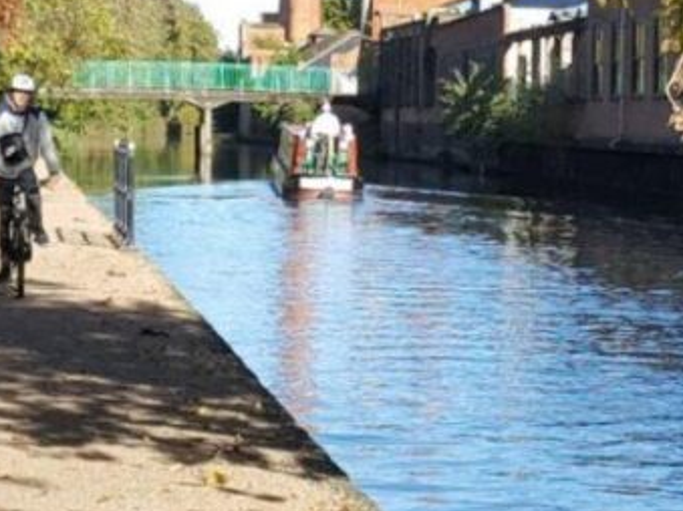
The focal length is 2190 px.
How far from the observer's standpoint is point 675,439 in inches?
558

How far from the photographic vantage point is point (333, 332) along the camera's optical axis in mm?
20278

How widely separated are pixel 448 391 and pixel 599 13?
152 ft

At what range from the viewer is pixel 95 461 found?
35.9ft

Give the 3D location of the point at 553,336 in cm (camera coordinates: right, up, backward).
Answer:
(195, -75, -2020)

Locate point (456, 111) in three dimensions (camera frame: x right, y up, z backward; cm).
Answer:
(397, 497, -7542)

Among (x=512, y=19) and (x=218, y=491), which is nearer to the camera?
(x=218, y=491)

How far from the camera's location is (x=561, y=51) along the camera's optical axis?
6830 cm

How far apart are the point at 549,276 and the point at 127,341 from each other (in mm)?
11967

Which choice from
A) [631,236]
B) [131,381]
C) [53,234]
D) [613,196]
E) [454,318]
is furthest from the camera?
[613,196]

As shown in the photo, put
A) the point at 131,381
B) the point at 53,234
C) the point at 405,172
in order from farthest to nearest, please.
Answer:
the point at 405,172 > the point at 53,234 > the point at 131,381

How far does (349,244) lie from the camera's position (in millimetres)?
33625

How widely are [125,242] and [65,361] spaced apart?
14.0m

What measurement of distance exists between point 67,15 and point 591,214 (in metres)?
11.3

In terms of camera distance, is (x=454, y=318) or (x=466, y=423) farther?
(x=454, y=318)

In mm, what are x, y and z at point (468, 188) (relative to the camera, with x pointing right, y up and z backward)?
(3433, 1825, -59122)

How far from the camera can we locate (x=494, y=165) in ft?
235

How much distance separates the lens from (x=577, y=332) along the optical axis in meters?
20.6

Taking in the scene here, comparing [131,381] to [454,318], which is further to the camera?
[454,318]

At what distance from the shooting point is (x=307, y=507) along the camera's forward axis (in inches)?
387

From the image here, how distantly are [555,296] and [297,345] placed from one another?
19.7 ft

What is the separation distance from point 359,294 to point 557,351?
18.6ft

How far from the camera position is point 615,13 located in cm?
5965
